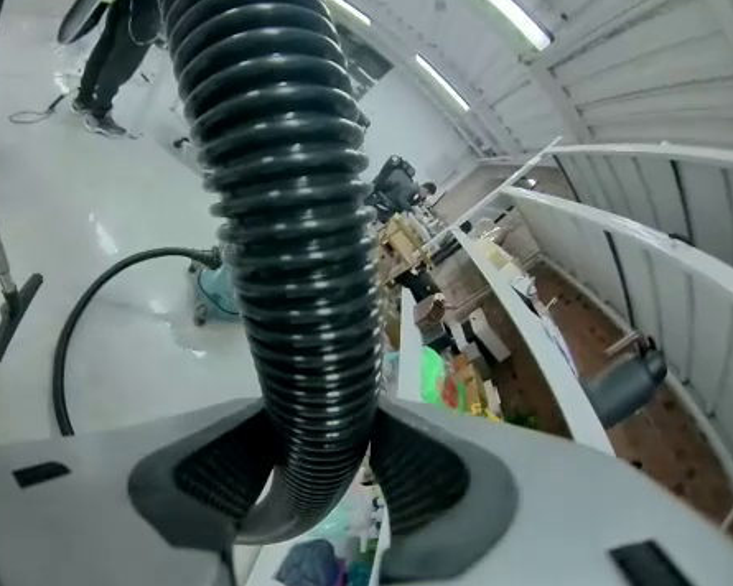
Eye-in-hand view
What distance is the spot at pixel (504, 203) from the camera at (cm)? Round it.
Approximately 163 cm
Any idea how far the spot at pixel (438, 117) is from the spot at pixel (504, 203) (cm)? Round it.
Approximately 464 cm
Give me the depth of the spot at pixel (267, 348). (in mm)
Approximately 76 mm
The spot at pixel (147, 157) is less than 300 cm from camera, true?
Yes
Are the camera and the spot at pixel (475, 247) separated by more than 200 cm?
No
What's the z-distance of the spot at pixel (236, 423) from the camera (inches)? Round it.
Approximately 3 in
